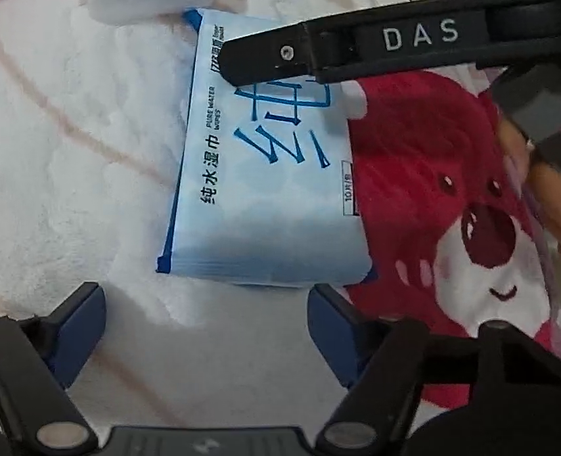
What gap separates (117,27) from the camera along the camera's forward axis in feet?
0.555

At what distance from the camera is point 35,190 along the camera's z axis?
0.137 m

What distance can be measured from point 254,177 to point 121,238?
0.158 feet

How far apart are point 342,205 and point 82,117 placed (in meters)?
0.095

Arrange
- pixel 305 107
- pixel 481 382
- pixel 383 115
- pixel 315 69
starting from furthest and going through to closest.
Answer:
1. pixel 383 115
2. pixel 305 107
3. pixel 315 69
4. pixel 481 382

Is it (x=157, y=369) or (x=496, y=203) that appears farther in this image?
(x=496, y=203)

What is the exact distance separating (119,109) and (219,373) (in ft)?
0.314

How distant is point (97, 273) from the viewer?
14.3 centimetres

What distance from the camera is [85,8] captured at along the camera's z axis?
6.46 inches

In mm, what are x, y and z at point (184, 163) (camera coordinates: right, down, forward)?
(-31, -21, 156)

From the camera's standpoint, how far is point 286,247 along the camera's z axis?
0.527 ft

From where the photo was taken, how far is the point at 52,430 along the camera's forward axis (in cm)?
6.1

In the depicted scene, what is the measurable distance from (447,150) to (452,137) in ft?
0.039

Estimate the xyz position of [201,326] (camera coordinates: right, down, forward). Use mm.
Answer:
(-25, 32, 153)

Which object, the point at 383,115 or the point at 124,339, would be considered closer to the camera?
the point at 124,339

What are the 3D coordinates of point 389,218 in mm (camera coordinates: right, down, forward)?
(47, -4, 204)

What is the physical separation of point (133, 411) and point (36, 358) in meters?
0.062

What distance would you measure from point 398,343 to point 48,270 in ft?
0.332

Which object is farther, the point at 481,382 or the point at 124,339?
the point at 124,339

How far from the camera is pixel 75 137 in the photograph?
14.8 centimetres

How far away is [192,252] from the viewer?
150mm

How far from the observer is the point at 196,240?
0.151 meters

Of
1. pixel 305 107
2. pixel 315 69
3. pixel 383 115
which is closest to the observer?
pixel 315 69
